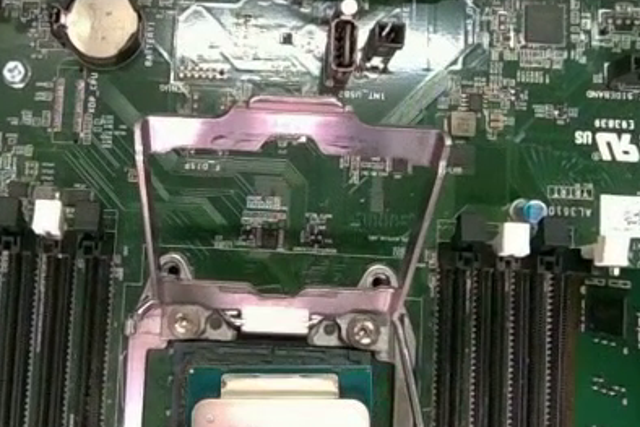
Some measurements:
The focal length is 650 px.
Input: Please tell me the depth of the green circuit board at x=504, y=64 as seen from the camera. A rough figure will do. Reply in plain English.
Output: The camera sees the green circuit board at x=504, y=64 at a depth of 7 in.
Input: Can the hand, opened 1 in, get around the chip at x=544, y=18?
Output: Yes.
